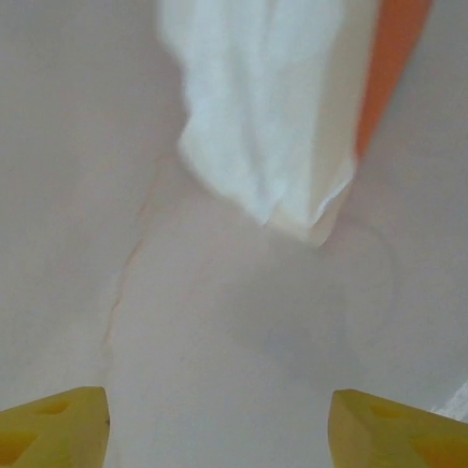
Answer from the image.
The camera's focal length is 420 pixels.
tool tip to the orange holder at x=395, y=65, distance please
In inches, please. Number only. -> 7.2
